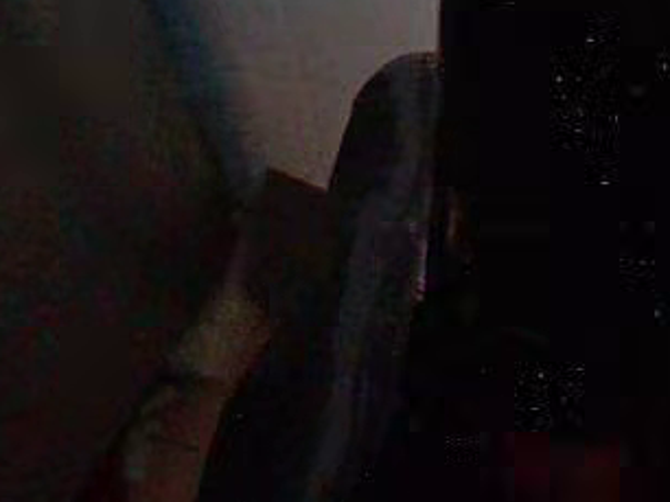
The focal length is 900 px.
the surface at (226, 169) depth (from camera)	107 centimeters.
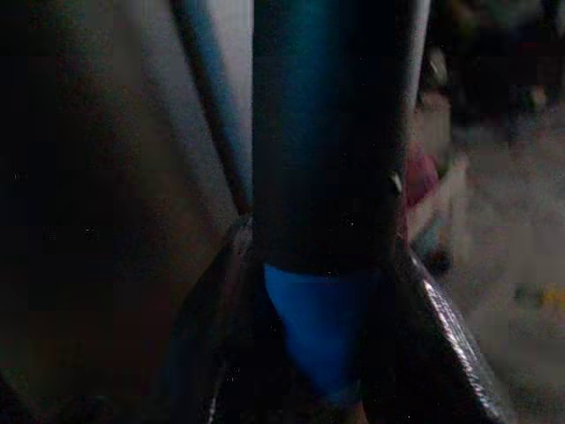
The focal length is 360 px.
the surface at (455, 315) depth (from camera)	7 centimeters.
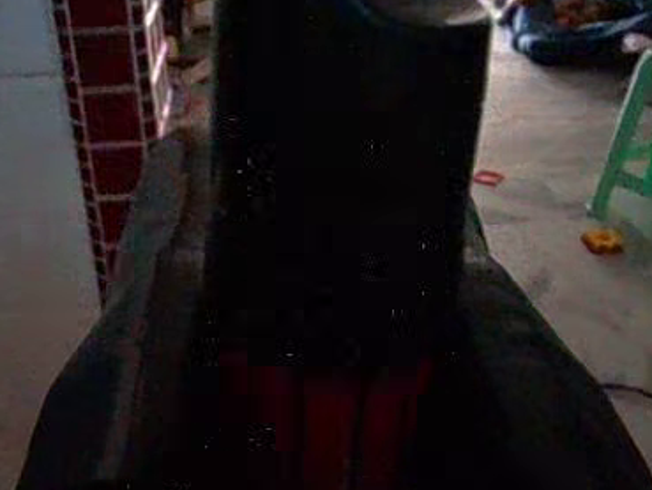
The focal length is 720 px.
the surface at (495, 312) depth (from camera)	7 centimeters.
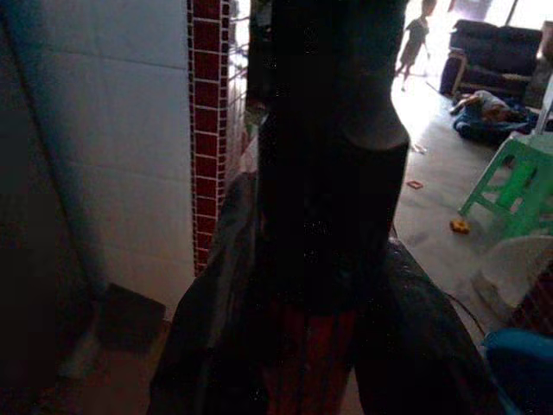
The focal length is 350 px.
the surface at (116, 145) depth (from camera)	74 centimeters.
